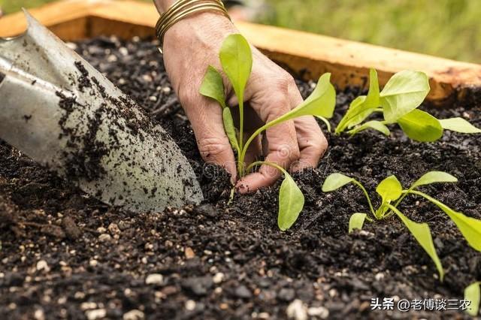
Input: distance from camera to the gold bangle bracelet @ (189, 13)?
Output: approximately 99.0 cm
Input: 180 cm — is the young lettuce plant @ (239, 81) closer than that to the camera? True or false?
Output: true
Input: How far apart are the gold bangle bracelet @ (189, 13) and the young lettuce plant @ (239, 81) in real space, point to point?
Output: approximately 11.8 cm
